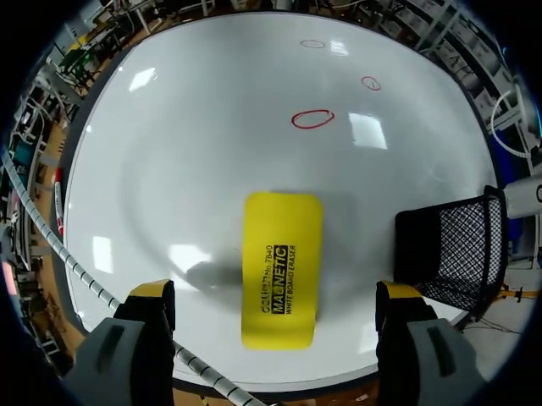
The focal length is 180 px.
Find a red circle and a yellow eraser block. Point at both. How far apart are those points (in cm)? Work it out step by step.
Red circle: pixel (320, 110), depth ≈ 15.1 cm
Yellow eraser block: pixel (283, 222), depth ≈ 10.9 cm
Gap in the image plane ≈ 11.0 cm
Depth gap = 15.1 − 10.9 = 4.2 cm
Straight-line distance = √(gap in the image plane² + depth gap²) = √(11.0² + 4.2²) = 11.8 cm
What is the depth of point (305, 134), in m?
0.15
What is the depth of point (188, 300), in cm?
12.2
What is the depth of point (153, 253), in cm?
12.6
